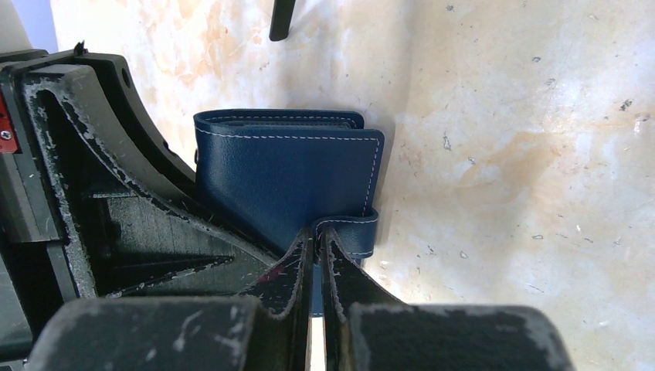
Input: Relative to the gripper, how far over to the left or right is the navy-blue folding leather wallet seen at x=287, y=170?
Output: Roughly 1.2 cm to the left for the navy-blue folding leather wallet seen at x=287, y=170.
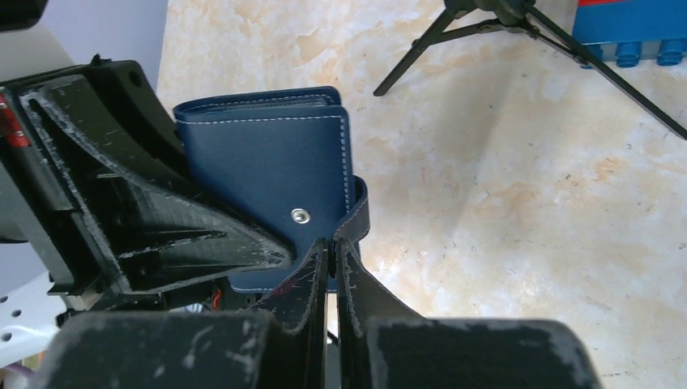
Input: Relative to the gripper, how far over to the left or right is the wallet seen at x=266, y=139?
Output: Roughly 2.8 cm to the left for the wallet seen at x=266, y=139.
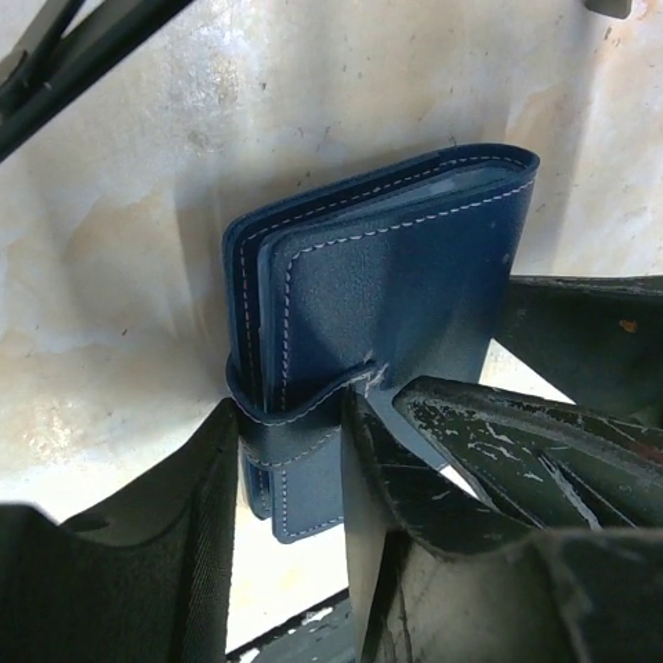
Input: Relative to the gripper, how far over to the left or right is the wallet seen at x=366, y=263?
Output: Roughly 1.5 cm to the right for the wallet seen at x=366, y=263.
